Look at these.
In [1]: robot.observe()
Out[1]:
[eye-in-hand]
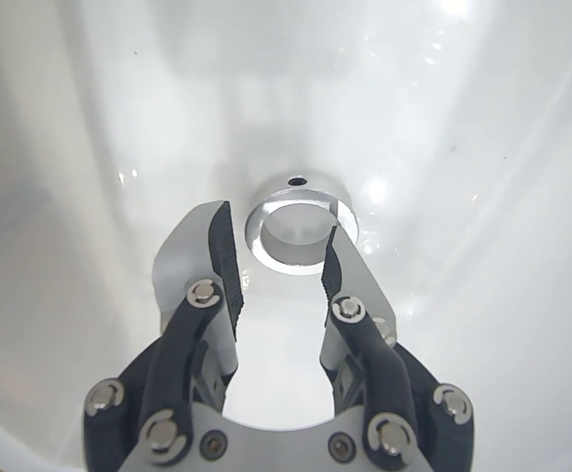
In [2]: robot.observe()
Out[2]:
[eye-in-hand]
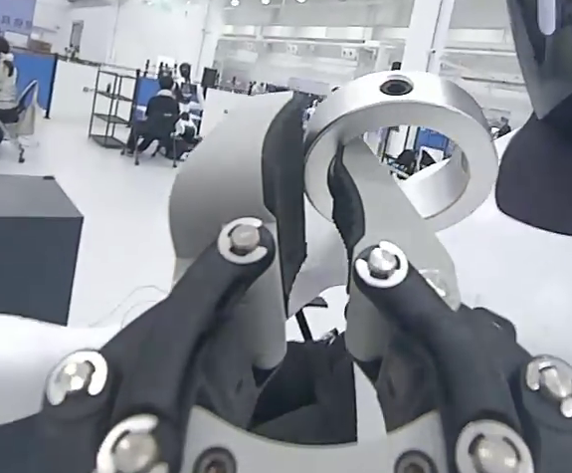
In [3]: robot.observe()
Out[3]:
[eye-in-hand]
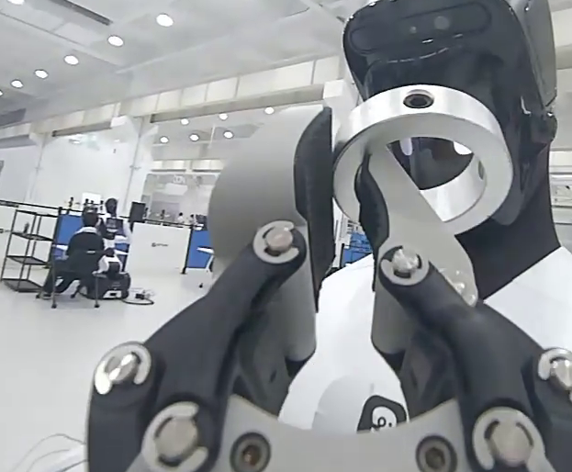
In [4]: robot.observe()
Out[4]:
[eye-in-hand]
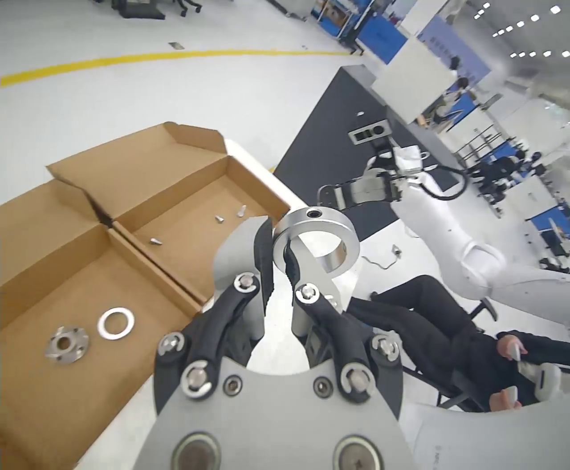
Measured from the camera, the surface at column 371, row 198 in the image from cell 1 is 14.0 cm away.
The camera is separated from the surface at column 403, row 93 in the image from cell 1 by 11.1 cm.
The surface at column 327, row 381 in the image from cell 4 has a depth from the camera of 6.2 cm.
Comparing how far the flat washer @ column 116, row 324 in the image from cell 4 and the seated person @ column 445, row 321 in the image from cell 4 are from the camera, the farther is the seated person.
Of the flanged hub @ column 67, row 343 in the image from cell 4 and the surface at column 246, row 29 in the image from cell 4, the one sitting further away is the surface at column 246, row 29 in the image from cell 4.
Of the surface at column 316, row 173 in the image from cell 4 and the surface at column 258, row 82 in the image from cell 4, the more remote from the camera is the surface at column 258, row 82 in the image from cell 4.
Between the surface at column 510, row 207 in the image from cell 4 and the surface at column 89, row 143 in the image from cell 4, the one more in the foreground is the surface at column 89, row 143 in the image from cell 4.
